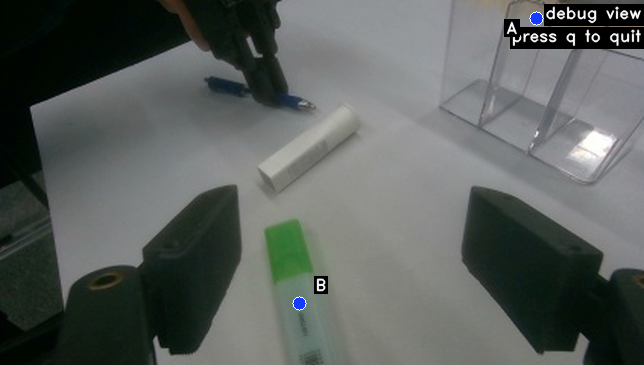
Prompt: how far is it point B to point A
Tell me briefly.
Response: Between point B and point A, the distance is 8.0 inches.

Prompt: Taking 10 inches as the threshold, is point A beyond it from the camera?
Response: no

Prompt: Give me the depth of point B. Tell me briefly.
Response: From the viewpoint of this photo, point B is 7.0 inches away.

